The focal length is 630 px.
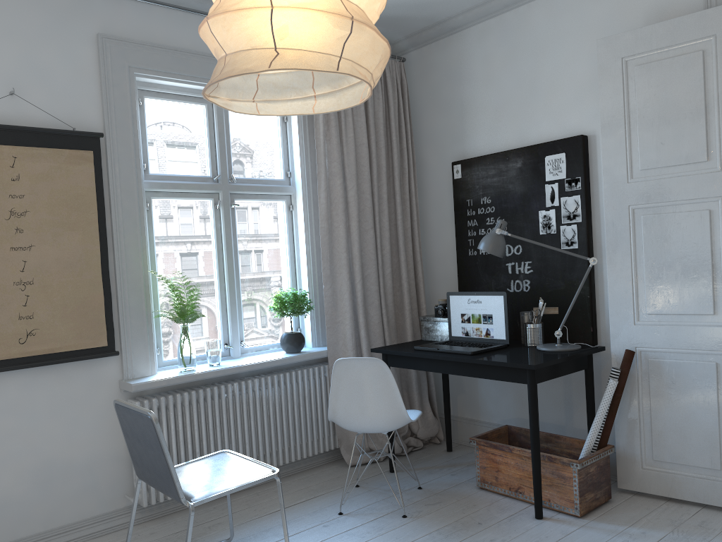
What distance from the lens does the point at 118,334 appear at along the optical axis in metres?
3.25

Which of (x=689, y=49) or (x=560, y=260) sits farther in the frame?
(x=560, y=260)

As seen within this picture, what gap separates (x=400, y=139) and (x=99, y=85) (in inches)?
76.7

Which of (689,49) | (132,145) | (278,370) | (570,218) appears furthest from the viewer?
(278,370)

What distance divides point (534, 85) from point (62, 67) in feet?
8.46

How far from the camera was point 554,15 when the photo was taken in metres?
3.57

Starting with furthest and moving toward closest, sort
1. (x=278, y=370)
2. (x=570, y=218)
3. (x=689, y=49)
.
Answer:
1. (x=278, y=370)
2. (x=570, y=218)
3. (x=689, y=49)

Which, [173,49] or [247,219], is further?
[247,219]

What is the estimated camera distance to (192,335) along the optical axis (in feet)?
12.0

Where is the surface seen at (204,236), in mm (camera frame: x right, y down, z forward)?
(-927, -275, 3710)

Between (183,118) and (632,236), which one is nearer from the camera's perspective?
(632,236)

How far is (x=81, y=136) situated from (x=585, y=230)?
8.81ft

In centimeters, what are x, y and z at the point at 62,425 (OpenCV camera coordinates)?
(-147, 70, 307)

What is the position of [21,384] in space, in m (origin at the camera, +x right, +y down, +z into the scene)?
(-1.61, 0.48, 2.96)

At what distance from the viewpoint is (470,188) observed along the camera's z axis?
4038 mm

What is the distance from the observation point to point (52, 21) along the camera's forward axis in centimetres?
307

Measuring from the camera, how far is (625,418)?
10.6ft

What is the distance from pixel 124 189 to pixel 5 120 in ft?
2.00

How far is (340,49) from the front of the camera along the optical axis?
1.00m

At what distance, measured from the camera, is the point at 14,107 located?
9.69 feet

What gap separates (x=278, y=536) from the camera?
3.00 metres

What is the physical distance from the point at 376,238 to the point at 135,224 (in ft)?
4.98

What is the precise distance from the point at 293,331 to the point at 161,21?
1.98 m
